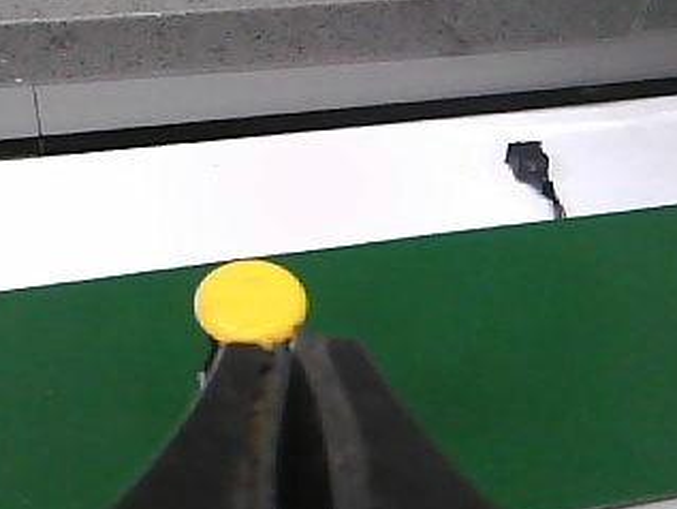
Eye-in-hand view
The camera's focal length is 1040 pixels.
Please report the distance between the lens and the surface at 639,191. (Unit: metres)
about 0.639 metres
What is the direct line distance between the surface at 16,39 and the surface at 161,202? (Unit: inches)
about 4.8 inches
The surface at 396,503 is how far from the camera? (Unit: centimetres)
about 8.4 centimetres
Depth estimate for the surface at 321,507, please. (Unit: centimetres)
about 10.0 centimetres
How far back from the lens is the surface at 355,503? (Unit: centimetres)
about 8.5 centimetres
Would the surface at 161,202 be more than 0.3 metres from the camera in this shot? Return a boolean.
true
